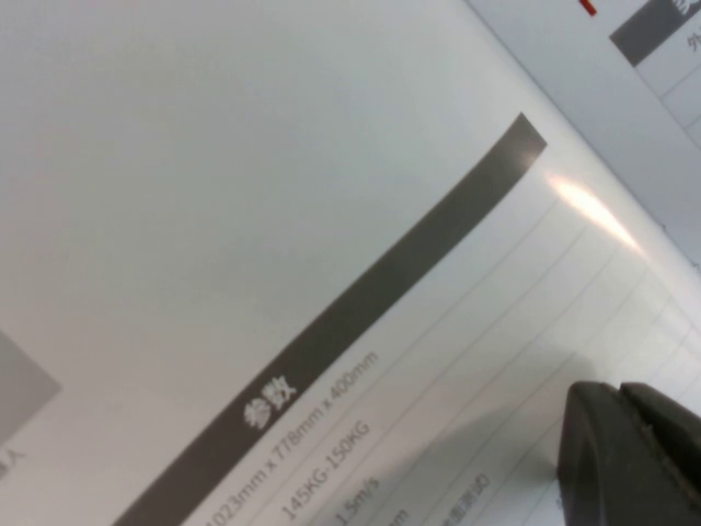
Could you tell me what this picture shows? A close-up, tilted view of a glossy white printed sheet with a dark header strip and ruled lines of Chinese and numeric specifications, with part of a black gripper at the lower right.
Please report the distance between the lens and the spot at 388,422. Roughly 86 millimeters.
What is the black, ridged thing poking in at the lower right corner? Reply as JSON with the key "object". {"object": "gripper finger"}
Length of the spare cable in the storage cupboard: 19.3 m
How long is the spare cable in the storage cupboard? 19.3 m
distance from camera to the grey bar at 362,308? Roughly 86 millimeters.
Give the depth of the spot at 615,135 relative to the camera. Roughly 113 millimeters.
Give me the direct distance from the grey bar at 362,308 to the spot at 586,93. Roughly 57 millimeters.
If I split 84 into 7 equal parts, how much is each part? 12
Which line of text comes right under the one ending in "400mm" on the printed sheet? 145KG-150KG
